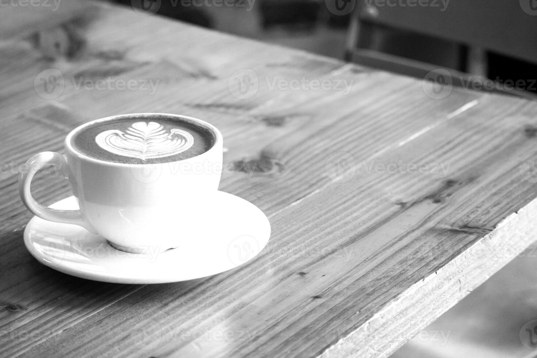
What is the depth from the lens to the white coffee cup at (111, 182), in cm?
76.3
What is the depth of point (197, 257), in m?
0.776
